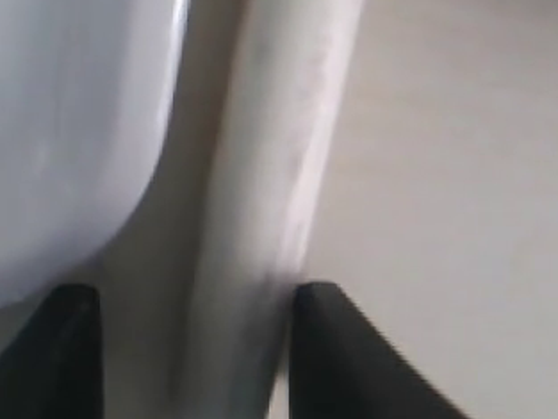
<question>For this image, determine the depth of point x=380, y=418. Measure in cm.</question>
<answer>9</answer>
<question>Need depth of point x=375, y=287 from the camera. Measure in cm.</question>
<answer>13</answer>
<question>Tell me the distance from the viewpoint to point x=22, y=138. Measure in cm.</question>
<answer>11</answer>
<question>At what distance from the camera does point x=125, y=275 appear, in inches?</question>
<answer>5</answer>
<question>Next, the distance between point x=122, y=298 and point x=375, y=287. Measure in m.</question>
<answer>0.04</answer>
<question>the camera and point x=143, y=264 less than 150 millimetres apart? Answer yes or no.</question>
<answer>yes</answer>
